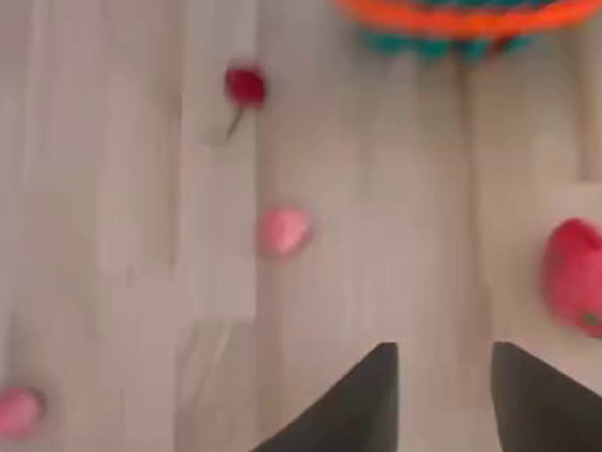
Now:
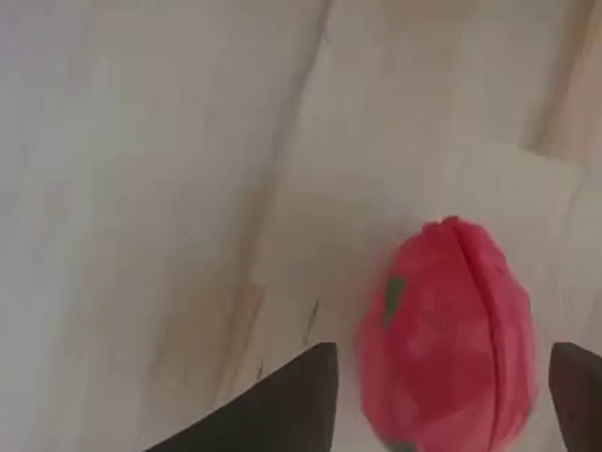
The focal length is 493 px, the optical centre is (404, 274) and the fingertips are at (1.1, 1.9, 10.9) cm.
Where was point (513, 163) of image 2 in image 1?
[578, 190]
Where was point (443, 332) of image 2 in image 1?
[581, 266]
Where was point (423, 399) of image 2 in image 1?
[583, 294]
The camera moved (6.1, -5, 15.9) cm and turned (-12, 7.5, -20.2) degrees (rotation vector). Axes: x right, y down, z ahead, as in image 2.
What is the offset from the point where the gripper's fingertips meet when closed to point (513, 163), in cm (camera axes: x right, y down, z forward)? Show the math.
Same point in image 1: (578, 190)
Lens distortion: small
Corrected for the turn = (578, 190) rotated by (12, -7.5, 20.2) degrees = (552, 142)
Parallax in x = 552 - 513 = 39 px
Pixels from centre = 552 - 404 = 148 px
Depth = (focal length * move right - pixels from centre * move ahead) / parallax = (493 * 6.1 - 148 * 15.9) / 39 = (3007.3 - 2353.2) / 39 = 654.1 / 39 = 16.8 cm
Right of the camera = (x - centre x) * depth / focal length = (513 - 404) * 16.8 / 493 = 3.7 cm
Down from the camera = (y - centre y) * depth / focal length = (163 - 274) * 16.8 / 493 = -3.8 cm
From the fingertips = (right, down, depth) - fingertips = (3.7, -3.8, 16.8) - (1.1, 1.9, 10.9) = (2.6, -5.7, 5.9) cm
Between the fingers? no
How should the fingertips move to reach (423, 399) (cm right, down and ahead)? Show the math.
Same point in image 1: (583, 294)
Lens distortion: small
Corrected for the turn = (583, 294) rotated by (12, -7.5, 20.2) degrees = (515, 241)
Parallax in y = 241 - 399 = -158 px
Pixels from centre = 241 - 274 = -33 px
Depth = (focal length * move down - pixels from centre * move ahead) / parallax = (493 * (-5) - (-33) * 15.9) / (-158) = (-2465 - (-524.7)) / (-158) = -1940.3 / (-158) = 12.3 cm
Right of the camera = (x - centre x) * depth / focal length = (423 - 404) * 12.3 / 493 = 0.5 cm
Down from the camera = (y - centre y) * depth / focal length = (399 - 274) * 12.3 / 493 = 3.1 cm
From the fingertips = (right, down, depth) - fingertips = (0.5, 3.1, 12.3) - (1.1, 1.9, 10.9) = (-0.6, 1.2, 1.4) cm
Between the fingers? maybe
